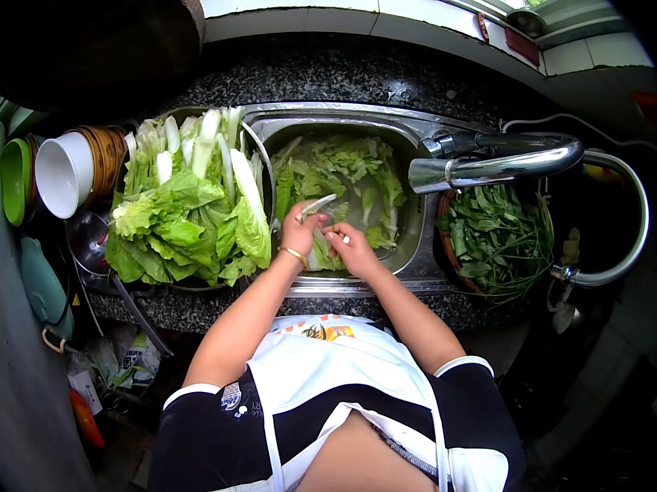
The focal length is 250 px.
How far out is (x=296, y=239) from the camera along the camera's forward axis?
0.423 meters

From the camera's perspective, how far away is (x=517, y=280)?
17.33 inches

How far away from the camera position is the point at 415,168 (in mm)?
183

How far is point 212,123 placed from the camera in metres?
0.304

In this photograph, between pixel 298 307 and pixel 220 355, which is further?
pixel 298 307

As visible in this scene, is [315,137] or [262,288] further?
[315,137]

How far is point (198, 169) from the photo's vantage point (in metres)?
0.298

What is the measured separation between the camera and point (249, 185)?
0.339 m

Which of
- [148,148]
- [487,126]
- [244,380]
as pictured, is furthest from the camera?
[487,126]

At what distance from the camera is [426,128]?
16.21 inches

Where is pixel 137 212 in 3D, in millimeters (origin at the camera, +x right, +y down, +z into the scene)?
(-255, -49, 267)

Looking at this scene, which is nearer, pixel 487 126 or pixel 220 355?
pixel 220 355

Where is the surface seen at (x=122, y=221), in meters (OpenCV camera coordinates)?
(-0.272, -0.036, 0.253)

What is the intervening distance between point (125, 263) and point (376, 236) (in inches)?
20.82

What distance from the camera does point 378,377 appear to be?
0.656 ft

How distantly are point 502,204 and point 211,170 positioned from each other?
521 mm

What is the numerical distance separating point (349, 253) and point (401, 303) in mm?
124

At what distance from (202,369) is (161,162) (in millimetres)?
299

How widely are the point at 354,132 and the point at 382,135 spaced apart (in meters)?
0.062

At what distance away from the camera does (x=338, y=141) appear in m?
0.508

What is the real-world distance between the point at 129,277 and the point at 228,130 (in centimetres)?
30.3

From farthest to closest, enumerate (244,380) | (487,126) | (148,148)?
1. (487,126)
2. (148,148)
3. (244,380)

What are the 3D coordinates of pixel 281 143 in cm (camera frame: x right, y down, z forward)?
(-9.9, -22.2, 50.5)
